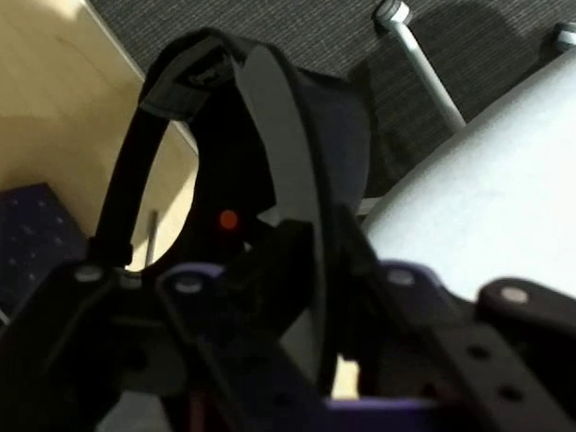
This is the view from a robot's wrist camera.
distance from camera to point (546, 302)?
approx. 5.1 inches
How far off is point (465, 206) from the cap at (281, 118)?
approx. 29.2 inches
Report the depth value at point (465, 206).
approx. 35.1 inches
